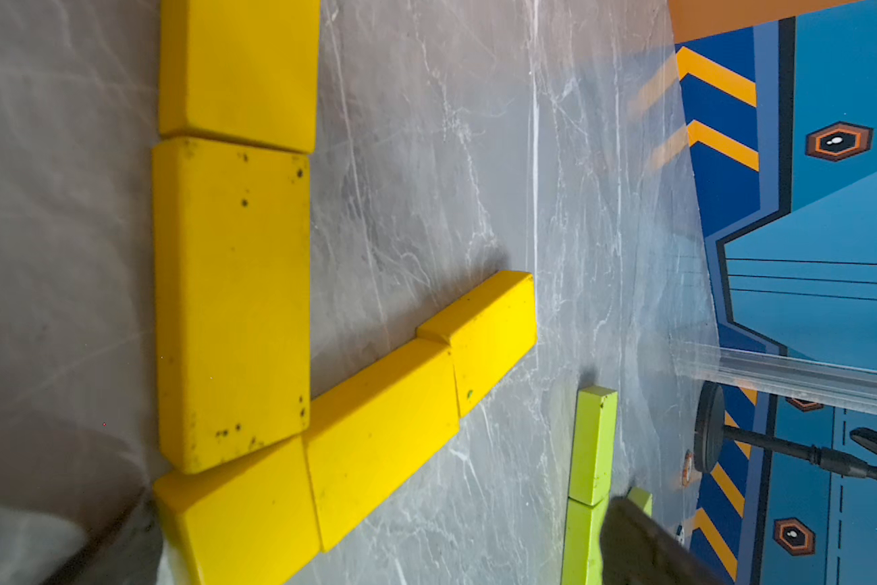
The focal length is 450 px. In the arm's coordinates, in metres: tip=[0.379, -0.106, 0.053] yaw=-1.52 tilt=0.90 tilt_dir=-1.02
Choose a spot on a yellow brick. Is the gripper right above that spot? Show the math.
Yellow brick: at (239, 525)
Going straight down, the gripper lands at: (318, 484)
Gap right in the image ≈ -0.021 m
Gap up in the image ≈ 0.000 m
Image right, in the arm's axes = (cos(yaw), sin(yaw)) = (cos(-1.52), sin(-1.52)) = (0.051, -0.999)
Image up, in the arm's axes = (-sin(yaw), cos(yaw)) = (0.999, 0.051)
Move = gap right · image right + gap up · image up = -0.021 · (0.051, -0.999) + 0.000 · (0.999, 0.051) = (-0.001, 0.021) m
Goal = tip + move = (0.379, -0.106) + (-0.001, 0.021) = (0.378, -0.085) m
Length of the move = √((-0.001)² + 0.021²) = 0.021 m
Lined up (within 0.02 m)? 0.021 ≥ 0.02, so no
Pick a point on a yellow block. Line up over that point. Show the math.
Yellow block: at (230, 193)
Going straight down, the gripper lands at: (318, 484)
Gap right in the image ≈ -0.022 m
Gap up in the image ≈ 0.064 m
Image right, in the arm's axes = (cos(yaw), sin(yaw)) = (cos(-1.52), sin(-1.52)) = (0.051, -0.999)
Image up, in the arm's axes = (-sin(yaw), cos(yaw)) = (0.999, 0.051)
Move = gap right · image right + gap up · image up = -0.022 · (0.051, -0.999) + 0.064 · (0.999, 0.051) = (0.063, 0.025) m
Goal = tip + move = (0.379, -0.106) + (0.063, 0.025) = (0.442, -0.081) m
Length of the move = √(0.063² + 0.025²) = 0.068 m
Lined up to begin with (within 0.02 m)? 0.068 ≥ 0.02, so no
